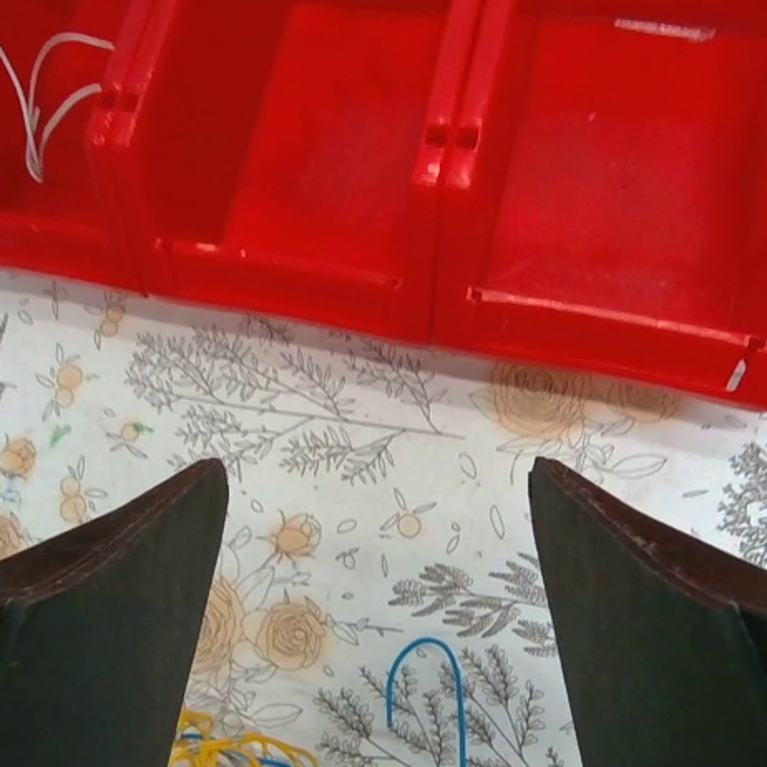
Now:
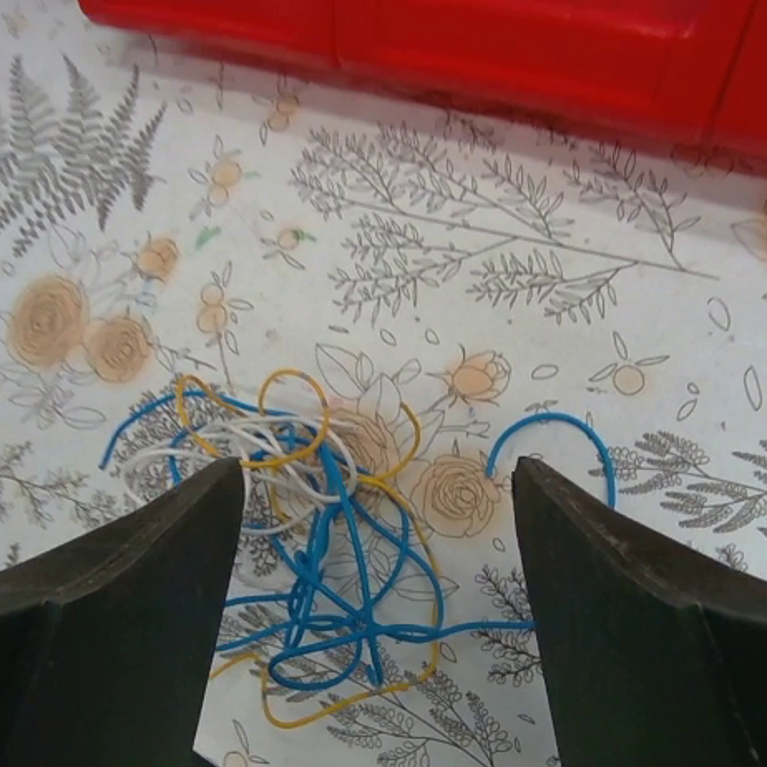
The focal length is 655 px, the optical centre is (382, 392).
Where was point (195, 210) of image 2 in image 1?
[46, 411]
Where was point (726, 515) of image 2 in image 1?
[489, 623]
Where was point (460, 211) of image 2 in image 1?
[267, 398]
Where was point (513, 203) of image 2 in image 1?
[307, 388]
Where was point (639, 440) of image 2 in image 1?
[422, 573]
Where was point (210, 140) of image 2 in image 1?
[51, 347]
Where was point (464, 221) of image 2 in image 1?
[270, 406]
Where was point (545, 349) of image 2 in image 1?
[345, 507]
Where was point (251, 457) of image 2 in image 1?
hidden
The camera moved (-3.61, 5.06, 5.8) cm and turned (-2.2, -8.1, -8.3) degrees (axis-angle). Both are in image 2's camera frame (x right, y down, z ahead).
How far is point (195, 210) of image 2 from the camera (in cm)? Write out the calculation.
Match in image 1: (46, 411)
Lens distortion: small
Corrected for the turn = (46, 411) rotated by (2.2, 8.1, 8.3) degrees = (158, 346)
Shift in y = 346 - 210 = 136 px
Pixels from centre = 346 - 392 = -46 px
Depth = (focal length * move down - pixels from centre * move ahead) / shift = (655 * 5.06 - (-46) * 5.8) / 136 = (3314.3 - (-266.8)) / 136 = 3581.1 / 136 = 26.3 cm
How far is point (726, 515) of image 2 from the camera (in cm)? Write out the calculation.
Match in image 1: (489, 623)
Lens distortion: small
Corrected for the turn = (489, 623) rotated by (2.2, 8.1, 8.3) degrees = (551, 622)
Shift in x = 551 - 726 = -175 px
Pixels from centre = 551 - 382 = 169 px
Depth = (focal length * move right - pixels from centre * move ahead) / shift = (655 * (-3.61) - 169 * 5.8) / (-175) = (-2364.55 - 980.2) / (-175) = -3344.75 / (-175) = 19.1 cm
